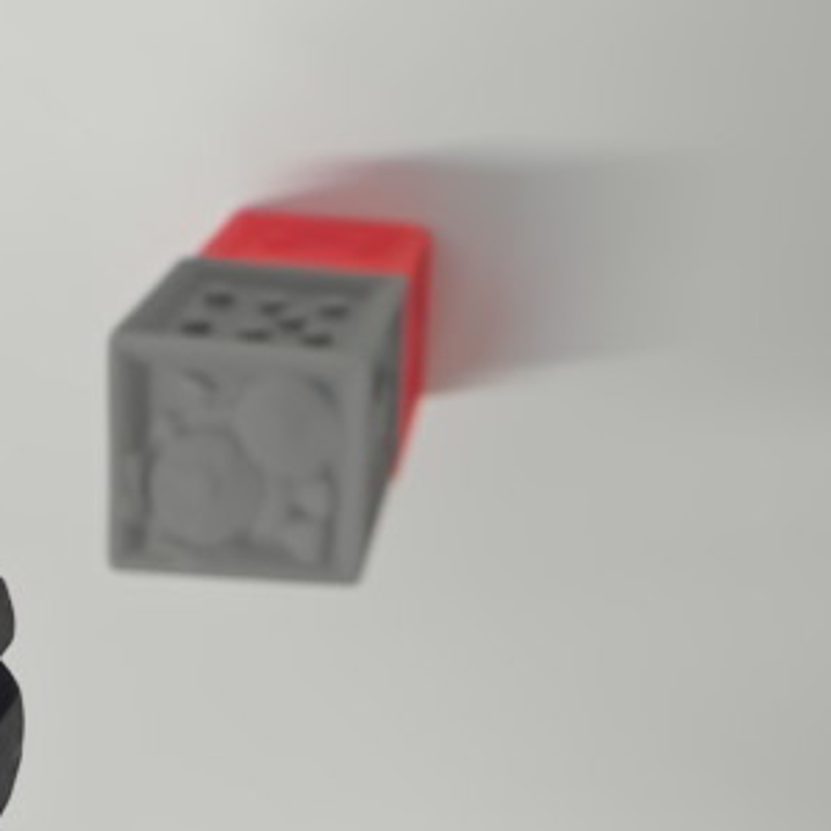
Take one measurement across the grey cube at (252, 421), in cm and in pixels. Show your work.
Actual span ≈ 7.3 cm
Endpoints: (243, 576), (262, 266)
Span in pixels = √((262 − 243)² + (576 − 266)²) = 311 px
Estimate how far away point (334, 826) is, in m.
0.453
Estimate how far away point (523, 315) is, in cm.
40.2
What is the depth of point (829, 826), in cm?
45.3
